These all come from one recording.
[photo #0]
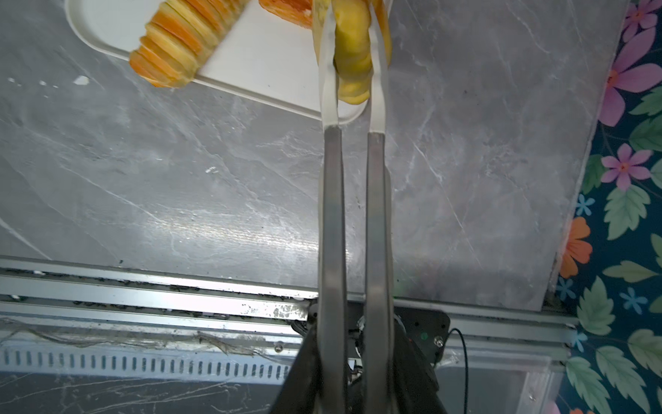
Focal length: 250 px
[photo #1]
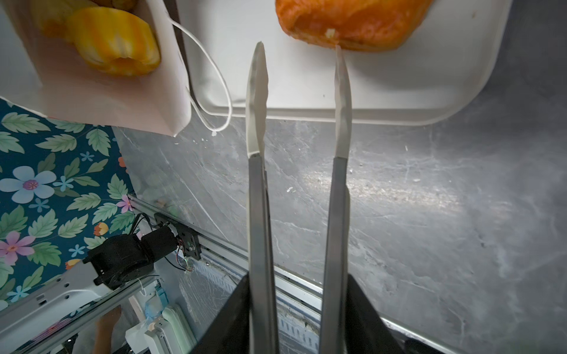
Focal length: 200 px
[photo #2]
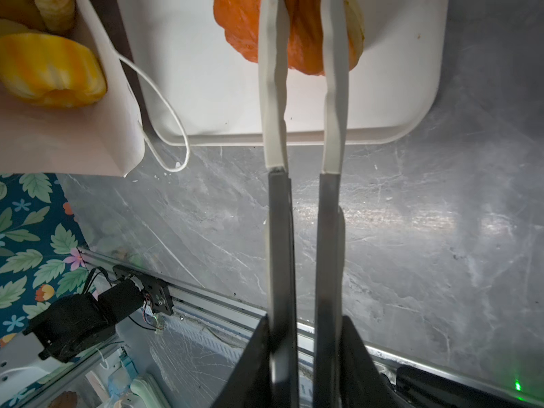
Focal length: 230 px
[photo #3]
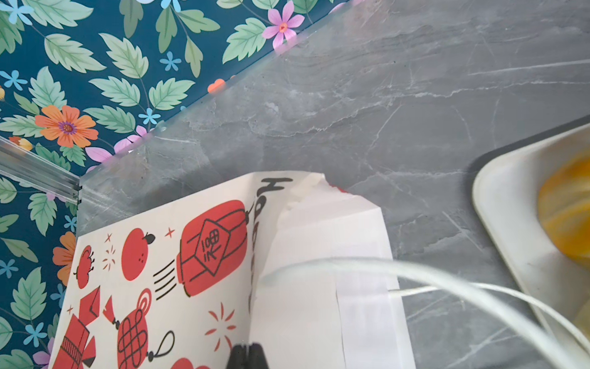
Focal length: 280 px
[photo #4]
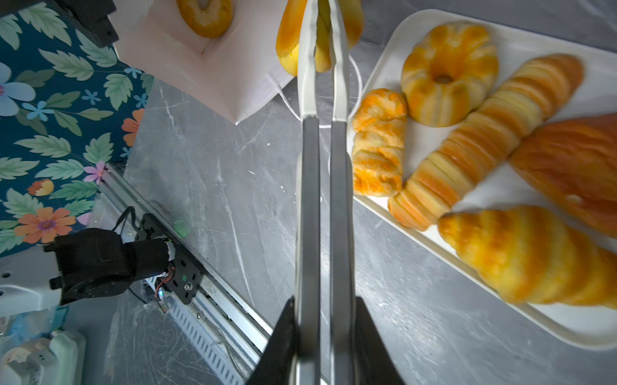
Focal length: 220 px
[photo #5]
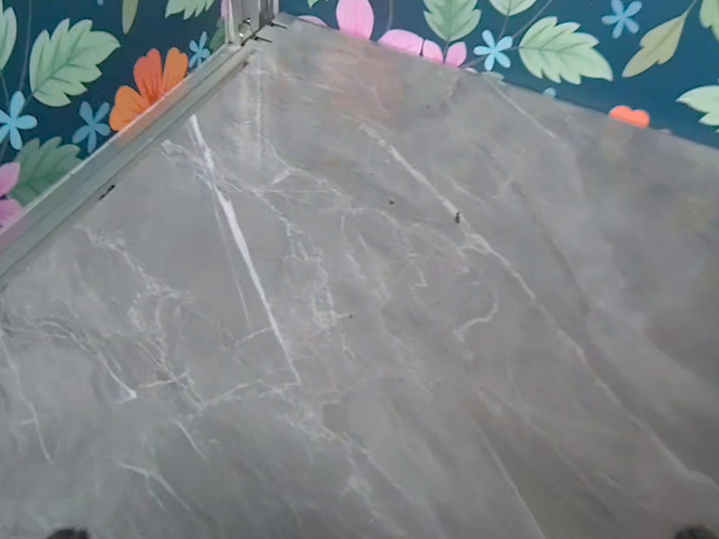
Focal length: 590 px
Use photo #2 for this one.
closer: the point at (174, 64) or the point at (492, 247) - the point at (492, 247)
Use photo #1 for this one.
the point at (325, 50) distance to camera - 171 mm
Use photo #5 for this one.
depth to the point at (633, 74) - 460 mm
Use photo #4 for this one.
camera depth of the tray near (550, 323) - 196 mm
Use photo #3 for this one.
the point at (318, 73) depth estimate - 381 mm
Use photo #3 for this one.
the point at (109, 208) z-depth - 404 mm
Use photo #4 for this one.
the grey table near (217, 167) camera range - 387 mm
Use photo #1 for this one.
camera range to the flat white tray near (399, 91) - 151 mm
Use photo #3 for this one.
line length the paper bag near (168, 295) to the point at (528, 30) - 391 mm
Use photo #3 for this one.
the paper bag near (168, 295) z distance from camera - 150 mm
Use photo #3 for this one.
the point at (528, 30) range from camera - 319 mm
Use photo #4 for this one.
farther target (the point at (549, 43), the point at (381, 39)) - the point at (381, 39)
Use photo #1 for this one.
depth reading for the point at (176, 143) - 375 mm
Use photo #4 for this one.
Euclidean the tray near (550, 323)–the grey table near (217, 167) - 463 mm
